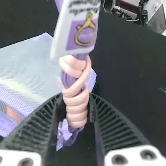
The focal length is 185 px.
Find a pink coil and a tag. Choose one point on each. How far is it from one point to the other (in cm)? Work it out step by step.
Pink coil: at (76, 92), depth ≈ 11.1 cm
Tag: at (76, 24), depth ≈ 8.6 cm
Gap in the image plane ≈ 3.5 cm
Depth gap = 11.1 − 8.6 = 2.5 cm
Straight-line distance = √(gap in the image plane² + depth gap²) = √(3.5² + 2.5²) = 4.3 cm
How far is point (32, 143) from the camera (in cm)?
8.2
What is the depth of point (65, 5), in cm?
7.8
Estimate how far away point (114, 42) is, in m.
0.389
